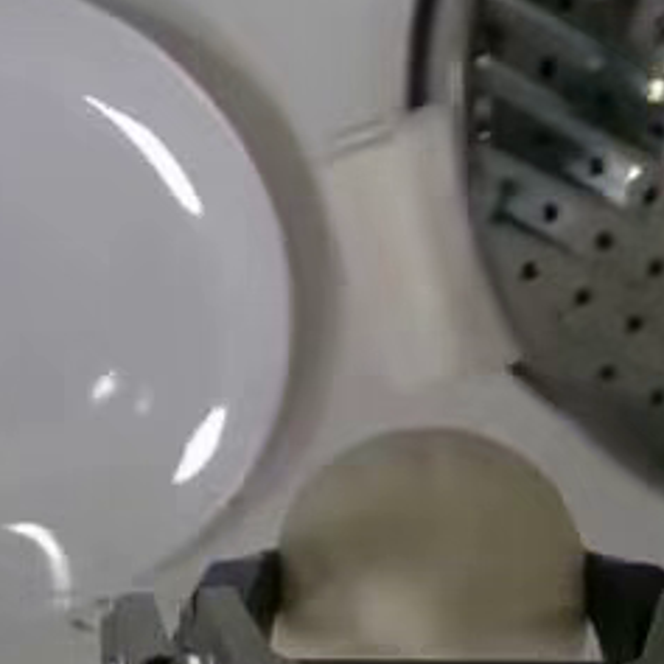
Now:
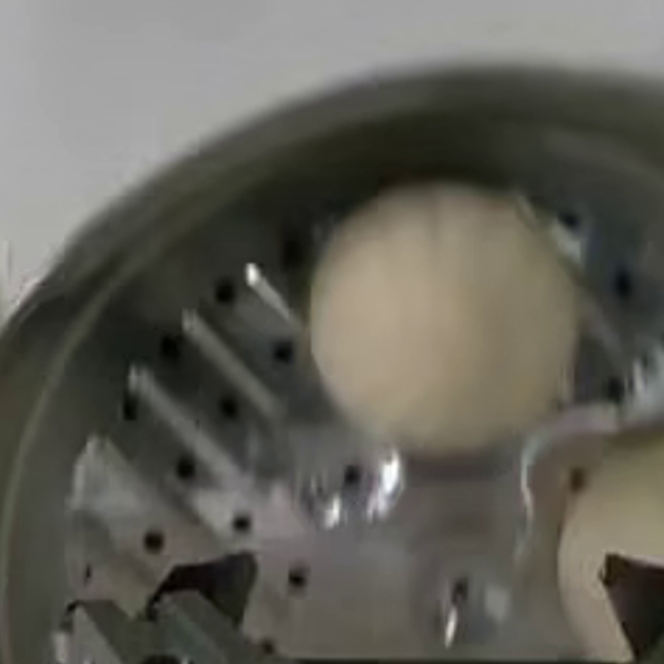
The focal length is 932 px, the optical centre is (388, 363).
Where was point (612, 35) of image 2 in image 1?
out of view
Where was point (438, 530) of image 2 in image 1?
out of view
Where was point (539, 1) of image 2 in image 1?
out of view
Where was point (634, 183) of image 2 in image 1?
out of view
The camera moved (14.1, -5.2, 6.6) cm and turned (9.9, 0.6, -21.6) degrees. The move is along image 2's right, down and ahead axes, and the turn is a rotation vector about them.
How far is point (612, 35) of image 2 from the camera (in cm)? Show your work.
Same point in image 1: out of view, so can't triangulate
Depth by eye ~ 42.9 cm
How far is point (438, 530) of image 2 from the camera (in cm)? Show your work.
Same point in image 1: out of view, so can't triangulate
Depth by eye ~ 29.5 cm
